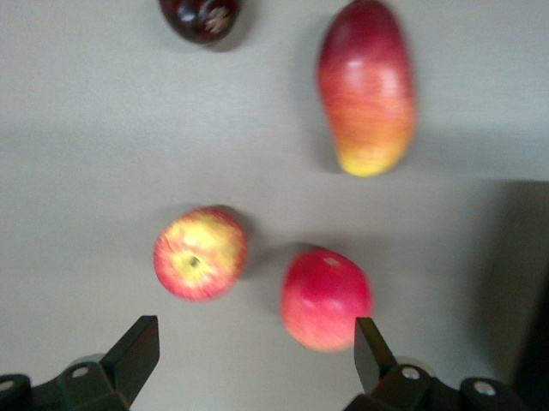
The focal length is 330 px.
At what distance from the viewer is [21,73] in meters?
0.296

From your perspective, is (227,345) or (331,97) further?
(227,345)

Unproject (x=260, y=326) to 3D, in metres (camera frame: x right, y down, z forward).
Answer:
(-0.017, 0.119, 0.336)

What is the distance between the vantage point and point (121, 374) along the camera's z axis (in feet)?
0.380

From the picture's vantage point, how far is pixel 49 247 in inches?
13.28

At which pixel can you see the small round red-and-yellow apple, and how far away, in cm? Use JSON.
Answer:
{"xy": [200, 253], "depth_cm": 25.1}

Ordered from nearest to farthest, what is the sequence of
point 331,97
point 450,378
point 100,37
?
point 331,97, point 100,37, point 450,378

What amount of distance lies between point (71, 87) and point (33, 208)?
5.02 inches

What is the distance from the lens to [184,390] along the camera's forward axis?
14.43 inches

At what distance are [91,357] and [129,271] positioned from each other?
0.114 metres

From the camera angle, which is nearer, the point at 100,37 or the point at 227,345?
the point at 100,37

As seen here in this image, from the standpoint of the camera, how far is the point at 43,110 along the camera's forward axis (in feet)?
0.990

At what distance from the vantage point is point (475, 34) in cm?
25.1

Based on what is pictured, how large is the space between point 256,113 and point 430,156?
0.495 ft

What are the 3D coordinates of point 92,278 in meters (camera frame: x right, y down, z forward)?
(-0.191, 0.072, 0.342)

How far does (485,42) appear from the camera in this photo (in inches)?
9.91

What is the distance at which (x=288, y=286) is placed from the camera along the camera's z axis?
0.264 metres

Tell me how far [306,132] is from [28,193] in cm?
27.8
